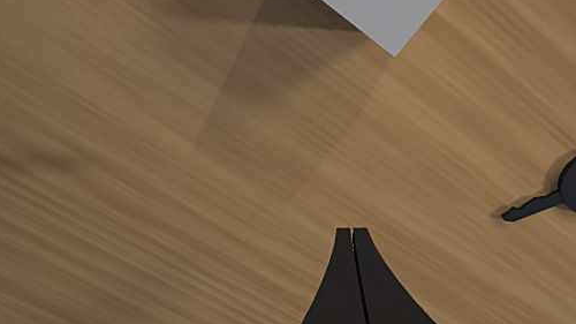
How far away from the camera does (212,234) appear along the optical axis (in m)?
0.183

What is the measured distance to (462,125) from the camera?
156mm

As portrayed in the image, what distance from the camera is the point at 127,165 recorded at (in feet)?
0.560

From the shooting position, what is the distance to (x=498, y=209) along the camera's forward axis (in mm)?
171

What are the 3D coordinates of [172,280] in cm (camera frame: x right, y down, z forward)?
(-4.8, 4.9, 19.5)

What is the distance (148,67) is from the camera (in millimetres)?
153

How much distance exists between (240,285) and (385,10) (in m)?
0.130

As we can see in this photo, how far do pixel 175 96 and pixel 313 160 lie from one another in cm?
5.3

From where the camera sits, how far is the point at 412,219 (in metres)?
0.175

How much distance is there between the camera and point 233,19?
144 millimetres

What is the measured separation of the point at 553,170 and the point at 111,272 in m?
0.180

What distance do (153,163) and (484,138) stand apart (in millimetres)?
121

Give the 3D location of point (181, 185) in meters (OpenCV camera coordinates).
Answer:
(-0.040, 0.009, 0.173)

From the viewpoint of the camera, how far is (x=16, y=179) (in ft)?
0.577

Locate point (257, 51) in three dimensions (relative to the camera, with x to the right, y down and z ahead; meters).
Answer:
(-0.010, -0.036, 0.149)

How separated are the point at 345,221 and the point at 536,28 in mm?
96

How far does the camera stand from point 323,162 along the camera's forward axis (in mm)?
166

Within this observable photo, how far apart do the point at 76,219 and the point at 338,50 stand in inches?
4.73
